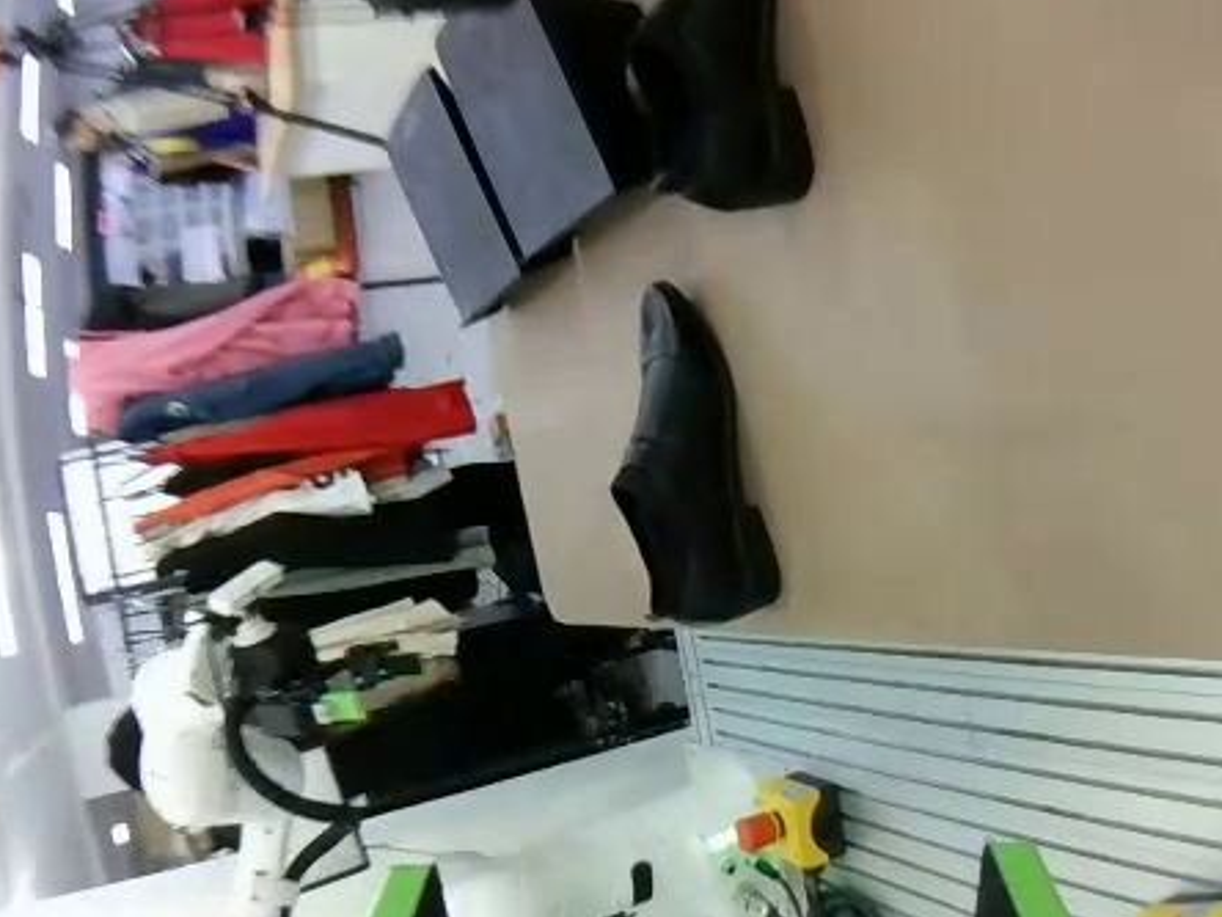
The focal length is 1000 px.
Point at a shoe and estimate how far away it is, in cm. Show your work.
Position in the image: (681, 486)
Endpoints: (641, 317), (718, 621)
Apparent span = sqrt((718 - 641)^2 + (621 - 317)^2) = 314 px
Real span: about 25.3 cm
Distance from the camera = focal length * real span / apparent span = 1000 * 25.3 / 314 = 80.6 cm
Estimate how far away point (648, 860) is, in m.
1.060
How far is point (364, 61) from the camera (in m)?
2.769
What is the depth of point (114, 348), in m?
1.854
